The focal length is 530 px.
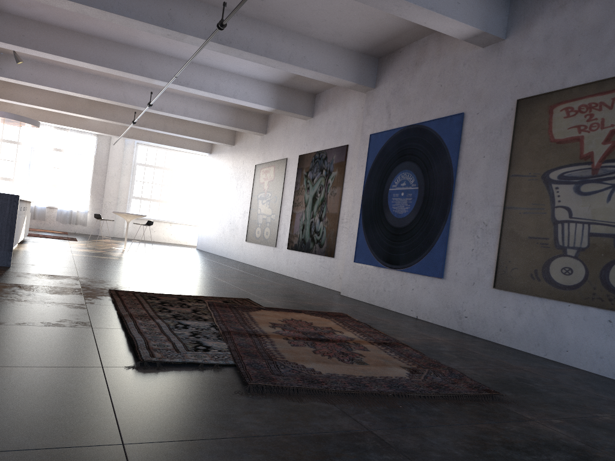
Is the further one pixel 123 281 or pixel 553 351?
pixel 123 281

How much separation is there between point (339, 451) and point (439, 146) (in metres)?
5.47

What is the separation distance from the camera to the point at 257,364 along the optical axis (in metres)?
3.37

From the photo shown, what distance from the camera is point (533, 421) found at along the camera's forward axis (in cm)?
301

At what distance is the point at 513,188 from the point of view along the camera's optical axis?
19.1 ft

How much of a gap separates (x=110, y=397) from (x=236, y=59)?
8.33 m

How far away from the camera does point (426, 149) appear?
732cm

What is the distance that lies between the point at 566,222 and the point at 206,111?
1024 cm

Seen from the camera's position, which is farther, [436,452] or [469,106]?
[469,106]

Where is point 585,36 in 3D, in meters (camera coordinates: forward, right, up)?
(5.23, 2.51, 2.02)

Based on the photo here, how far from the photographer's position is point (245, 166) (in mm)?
15298

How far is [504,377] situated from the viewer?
407 centimetres

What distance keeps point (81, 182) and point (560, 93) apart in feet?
60.7

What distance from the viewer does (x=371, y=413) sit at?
109 inches

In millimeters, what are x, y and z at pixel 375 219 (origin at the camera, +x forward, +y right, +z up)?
(8275, 708, 344)

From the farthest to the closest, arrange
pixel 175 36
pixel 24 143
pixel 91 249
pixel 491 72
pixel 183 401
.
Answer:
1. pixel 24 143
2. pixel 91 249
3. pixel 175 36
4. pixel 491 72
5. pixel 183 401

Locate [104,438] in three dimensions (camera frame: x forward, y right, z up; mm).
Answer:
(2058, -873, -760)

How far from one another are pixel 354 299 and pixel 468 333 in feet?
8.69

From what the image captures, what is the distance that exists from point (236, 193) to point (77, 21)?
745 centimetres

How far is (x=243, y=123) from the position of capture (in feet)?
45.1

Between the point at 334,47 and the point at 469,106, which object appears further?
the point at 334,47

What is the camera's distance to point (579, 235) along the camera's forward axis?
5014 millimetres

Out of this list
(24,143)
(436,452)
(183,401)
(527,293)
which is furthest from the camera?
(24,143)
